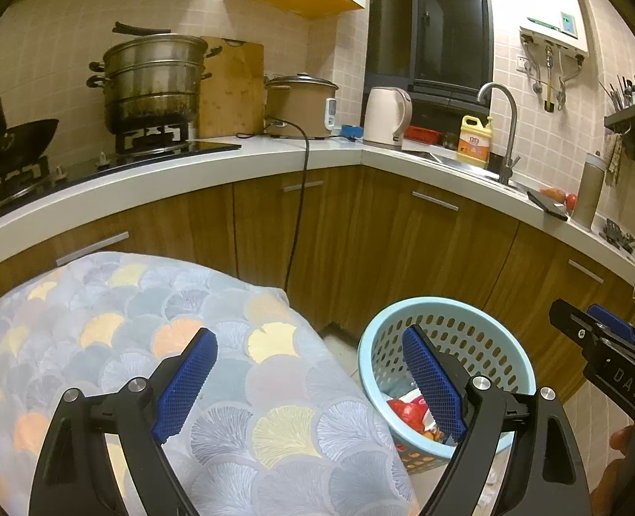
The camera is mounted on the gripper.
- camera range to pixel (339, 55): 101 cm.
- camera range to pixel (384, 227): 82 cm.
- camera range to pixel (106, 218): 32 cm.
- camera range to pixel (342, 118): 123 cm.
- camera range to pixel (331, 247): 88 cm.
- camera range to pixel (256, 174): 52 cm.
